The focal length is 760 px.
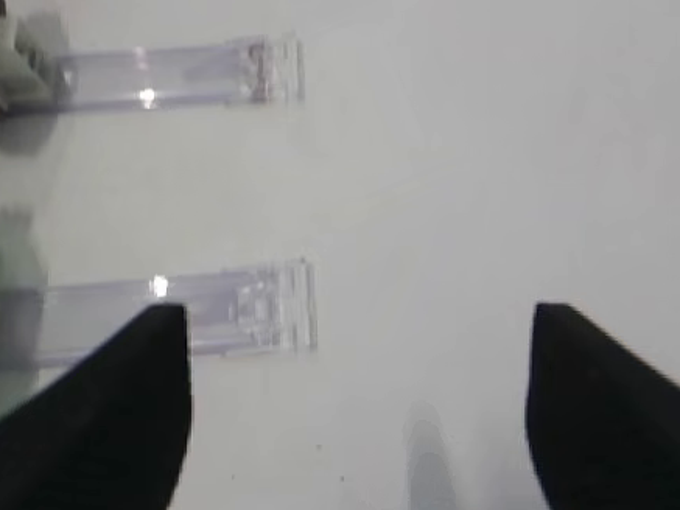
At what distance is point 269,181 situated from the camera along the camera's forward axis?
34.4 cm

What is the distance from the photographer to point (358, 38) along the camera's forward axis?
0.377 m

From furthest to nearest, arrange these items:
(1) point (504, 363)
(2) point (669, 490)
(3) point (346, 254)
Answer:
(3) point (346, 254)
(1) point (504, 363)
(2) point (669, 490)

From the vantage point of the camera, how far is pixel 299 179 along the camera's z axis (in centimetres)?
34.4

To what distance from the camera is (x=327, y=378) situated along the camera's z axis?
0.306 metres

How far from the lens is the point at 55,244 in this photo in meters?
0.335

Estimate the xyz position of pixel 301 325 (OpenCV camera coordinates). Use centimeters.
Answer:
(-1.6, 2.9, 31.5)

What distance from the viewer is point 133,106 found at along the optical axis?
36.4 centimetres

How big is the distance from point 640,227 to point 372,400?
138 millimetres

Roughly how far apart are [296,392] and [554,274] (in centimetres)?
11.8

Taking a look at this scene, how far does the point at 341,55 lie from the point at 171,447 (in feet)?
0.949

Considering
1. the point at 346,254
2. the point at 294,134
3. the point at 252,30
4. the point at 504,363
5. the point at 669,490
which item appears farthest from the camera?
the point at 252,30

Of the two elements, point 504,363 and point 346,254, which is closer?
point 504,363

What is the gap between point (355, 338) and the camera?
312 millimetres

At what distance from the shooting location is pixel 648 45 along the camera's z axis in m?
0.366

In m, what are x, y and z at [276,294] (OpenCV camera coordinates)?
(-0.027, 0.016, 0.321)

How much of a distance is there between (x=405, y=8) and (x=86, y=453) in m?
0.341

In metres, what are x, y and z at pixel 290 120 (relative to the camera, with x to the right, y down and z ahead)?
(-0.024, -0.064, 0.358)

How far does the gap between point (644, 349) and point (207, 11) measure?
10.40 inches

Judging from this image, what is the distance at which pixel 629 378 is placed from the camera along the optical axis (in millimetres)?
93

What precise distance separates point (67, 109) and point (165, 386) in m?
0.290

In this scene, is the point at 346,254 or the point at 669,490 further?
the point at 346,254

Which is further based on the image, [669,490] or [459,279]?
[459,279]
